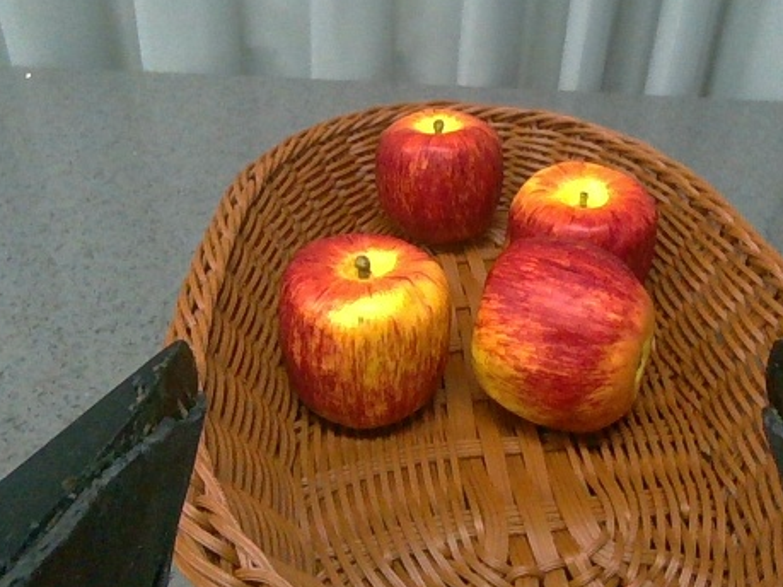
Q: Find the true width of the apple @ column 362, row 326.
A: The apple @ column 362, row 326: about 0.062 m.
